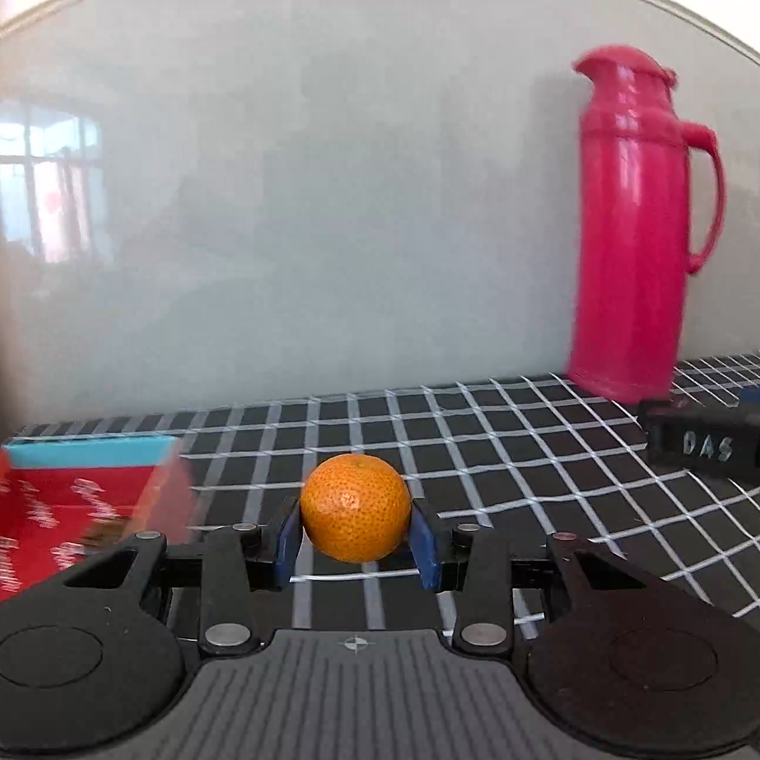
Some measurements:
Q: What does the orange located at (355, 500) measure across? Reply in plain English.
A: 3.5 centimetres wide.
Q: distance from camera to the orange located at (355, 500)? Reply in plain English.
A: 12.9 centimetres.
Q: the depth at the box? Reply in plain English.
A: The camera is 27.7 centimetres from the box.
